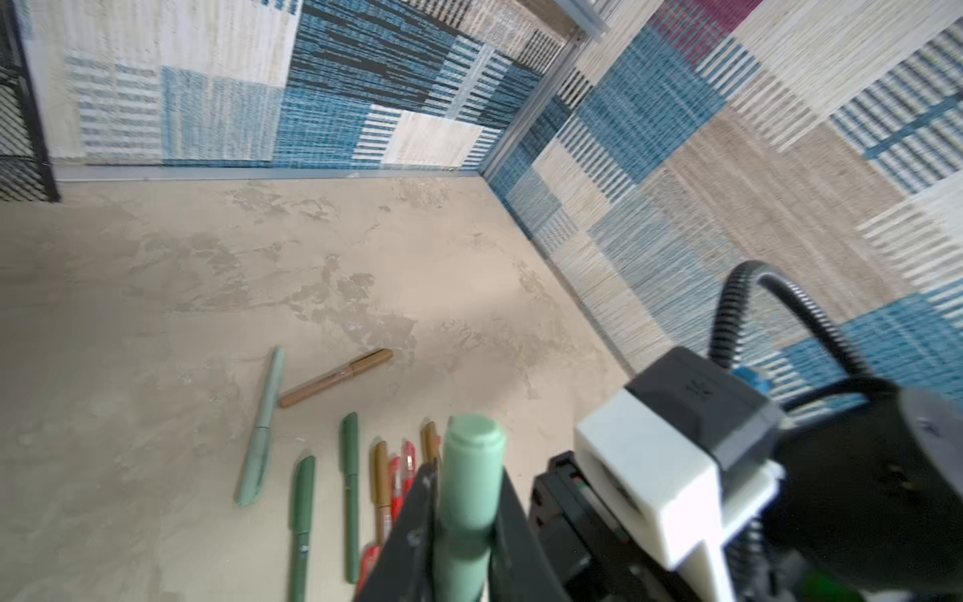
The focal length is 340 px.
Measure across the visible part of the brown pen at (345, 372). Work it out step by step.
Physical size ≈ 13.5 cm
Edges: (278, 403), (391, 351)
Size in the image = √((391 - 278)² + (403 - 351)²) = 124 px
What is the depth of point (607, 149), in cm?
74.9
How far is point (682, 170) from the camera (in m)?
0.671
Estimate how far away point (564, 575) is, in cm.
12.9
